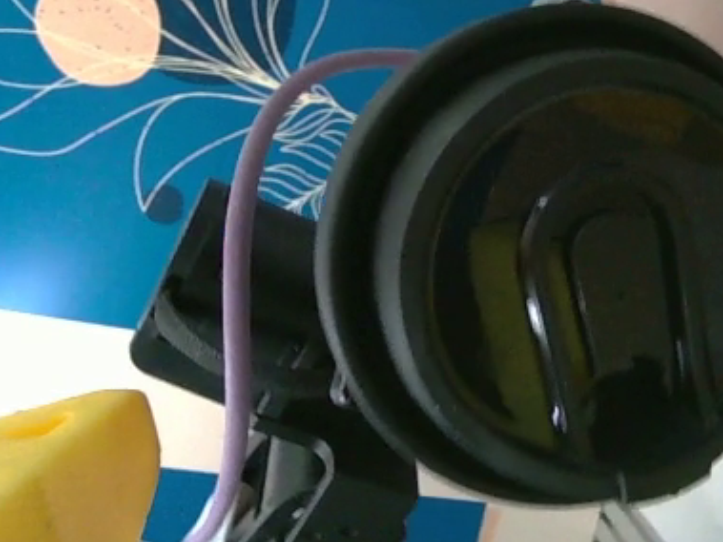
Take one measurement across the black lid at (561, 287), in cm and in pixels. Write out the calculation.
Real size ≈ 7.8 cm
Edge pixels: (561, 6), (561, 500)
Size in the image = 500 - 6 = 494 px
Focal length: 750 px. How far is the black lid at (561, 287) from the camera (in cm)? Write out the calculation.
Depth = focal length × real size / size in the image = 750 × 7.8 / 494 = 11.8 cm
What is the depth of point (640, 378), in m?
0.119
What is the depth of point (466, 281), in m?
0.112
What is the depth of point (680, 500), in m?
0.646
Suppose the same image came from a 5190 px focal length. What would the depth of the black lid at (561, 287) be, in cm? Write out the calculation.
Depth = focal length × real size / size in the image = 5190 × 7.8 / 494 = 81.9 cm
